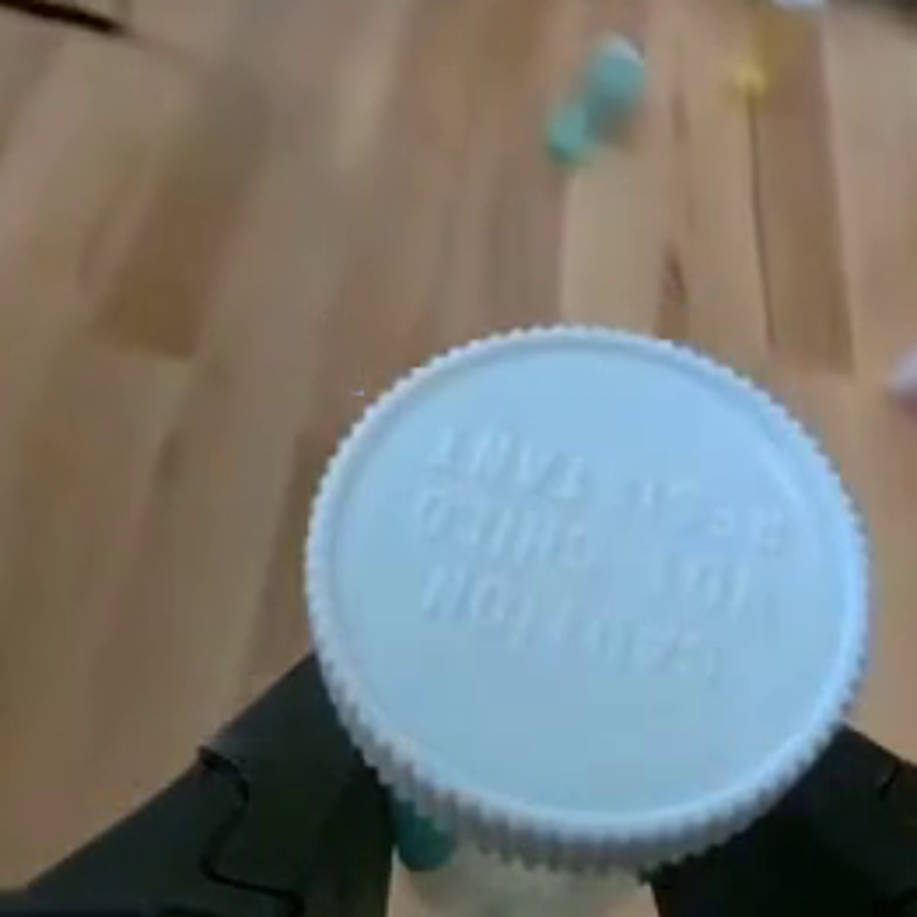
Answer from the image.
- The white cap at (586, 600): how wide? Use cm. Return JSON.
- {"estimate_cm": 3.2}
